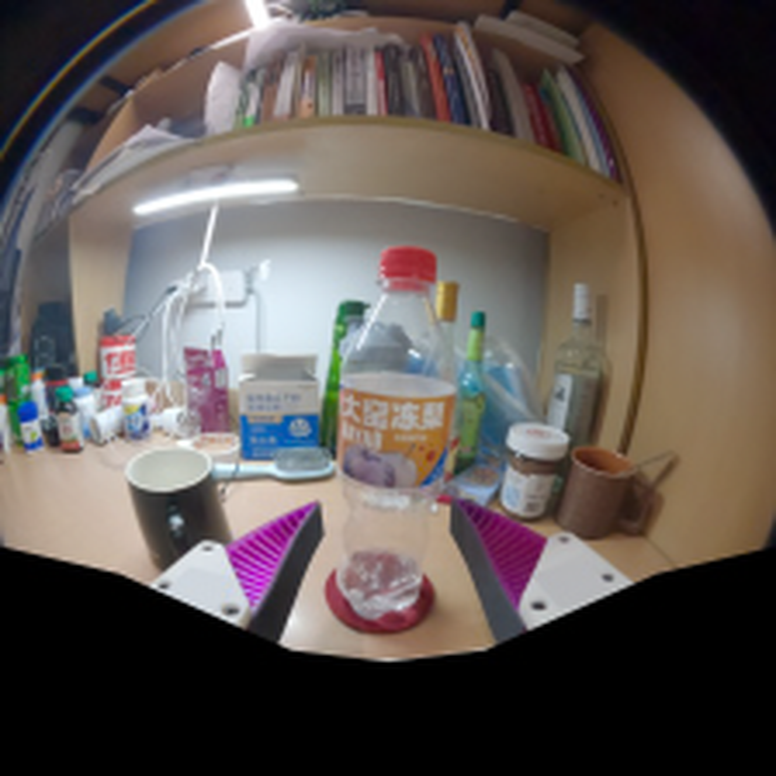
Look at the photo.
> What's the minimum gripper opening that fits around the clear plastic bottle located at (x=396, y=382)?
Approx. 5.4 centimetres.
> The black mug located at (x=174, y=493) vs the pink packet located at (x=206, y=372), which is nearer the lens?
The black mug.
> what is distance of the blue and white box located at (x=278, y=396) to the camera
Approx. 44.0 centimetres.
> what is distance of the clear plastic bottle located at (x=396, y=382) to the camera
Approx. 13.8 centimetres.
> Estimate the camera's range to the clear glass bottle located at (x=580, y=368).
Approx. 36.4 centimetres.
